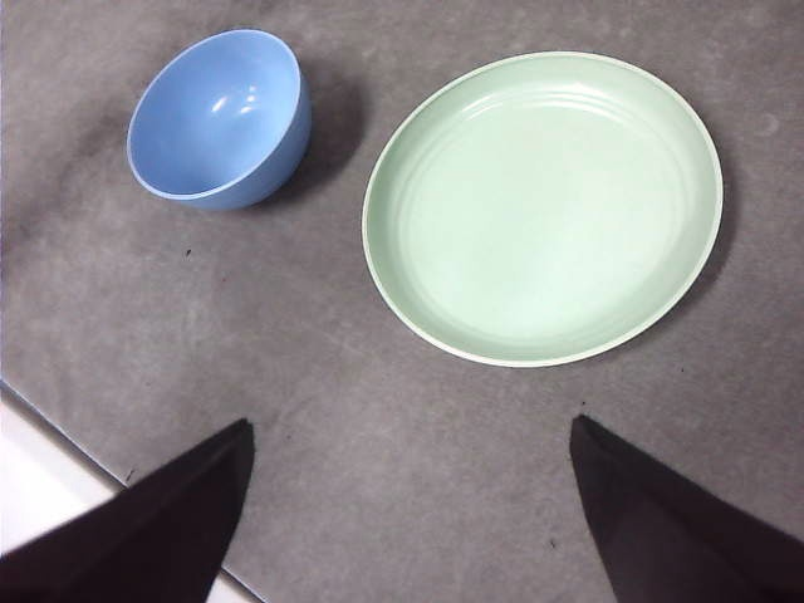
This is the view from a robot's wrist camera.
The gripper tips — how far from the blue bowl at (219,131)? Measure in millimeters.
379

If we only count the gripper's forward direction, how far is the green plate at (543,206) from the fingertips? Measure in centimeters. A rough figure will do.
23

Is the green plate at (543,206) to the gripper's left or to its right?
right

